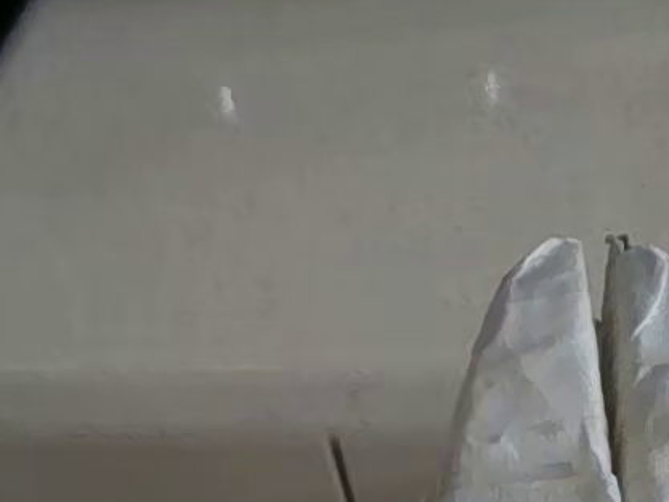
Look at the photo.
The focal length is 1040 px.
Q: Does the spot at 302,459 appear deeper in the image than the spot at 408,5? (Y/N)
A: N
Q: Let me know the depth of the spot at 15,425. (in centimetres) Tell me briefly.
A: It's 35.0 centimeters away.
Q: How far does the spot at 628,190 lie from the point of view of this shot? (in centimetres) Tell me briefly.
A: Approximately 34.6 centimeters.
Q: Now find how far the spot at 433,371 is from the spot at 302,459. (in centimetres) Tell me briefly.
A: About 5.7 centimeters, straight-line.
